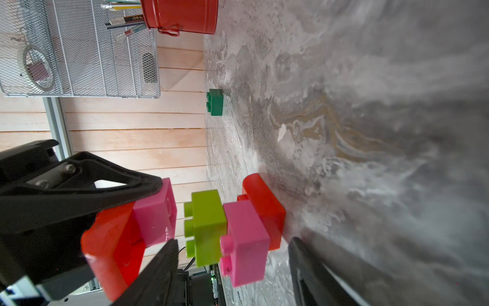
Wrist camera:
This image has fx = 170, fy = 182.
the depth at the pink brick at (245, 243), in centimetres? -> Approx. 8.6 centimetres
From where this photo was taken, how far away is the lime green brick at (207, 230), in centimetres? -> Approx. 9.4 centimetres
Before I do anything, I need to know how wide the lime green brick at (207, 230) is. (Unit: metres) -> Approx. 0.024 metres
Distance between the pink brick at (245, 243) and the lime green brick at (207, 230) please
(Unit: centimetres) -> Approx. 2.2 centimetres
